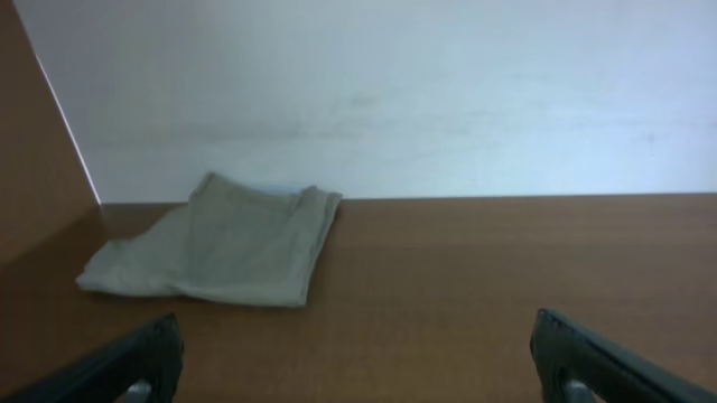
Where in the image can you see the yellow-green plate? Not in view.
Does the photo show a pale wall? Yep.
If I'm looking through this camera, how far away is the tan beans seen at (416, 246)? Tan beans not visible.
